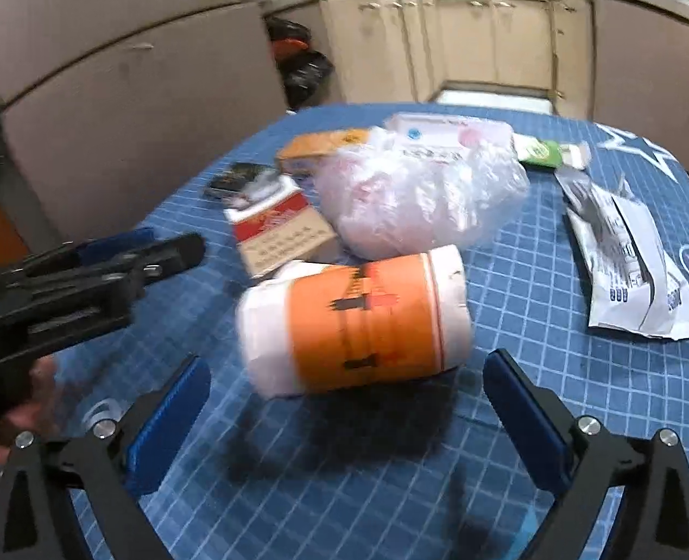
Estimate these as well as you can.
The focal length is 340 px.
The white wrapper seen at column 626, row 271 and the cup seen at column 361, row 319 are 151 millimetres apart.
The spot at column 475, row 140 lies at roughly 241 millimetres from the camera.
For the cup seen at column 361, row 319 versus the spot at column 217, row 414, closer to the camera is the cup seen at column 361, row 319.
